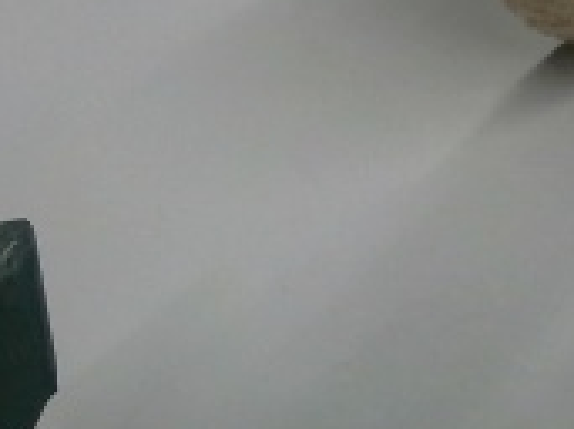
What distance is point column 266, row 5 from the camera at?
Around 23.2 cm.

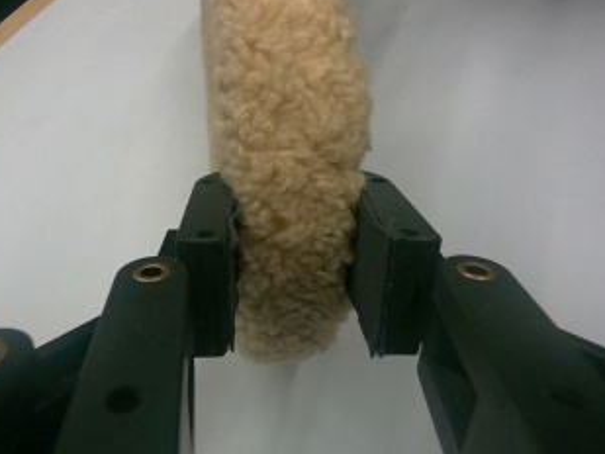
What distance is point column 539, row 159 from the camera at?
Around 20.6 cm.

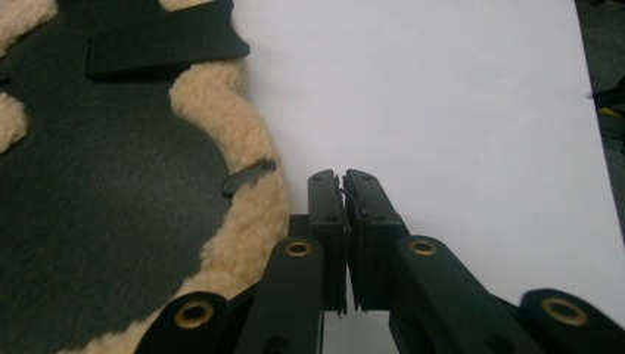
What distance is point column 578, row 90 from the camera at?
Around 20.1 cm.

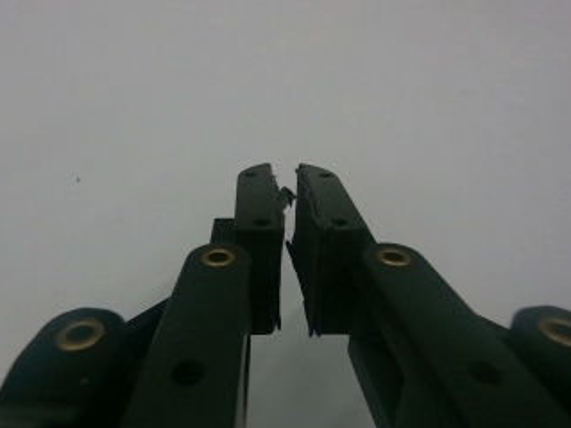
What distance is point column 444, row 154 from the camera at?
Around 17.2 cm.

